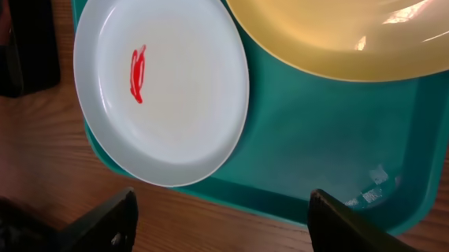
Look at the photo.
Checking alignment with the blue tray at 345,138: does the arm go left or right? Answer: Right.
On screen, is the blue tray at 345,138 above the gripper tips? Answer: Yes.
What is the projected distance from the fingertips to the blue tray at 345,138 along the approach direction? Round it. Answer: ~8 centimetres.
